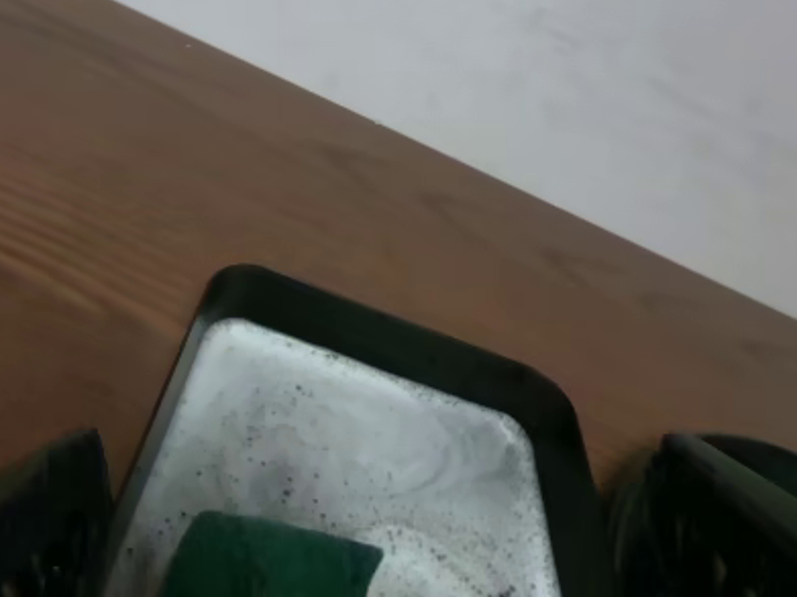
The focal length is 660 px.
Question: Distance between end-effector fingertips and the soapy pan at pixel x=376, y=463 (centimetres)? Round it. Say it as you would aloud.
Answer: Twenty centimetres.

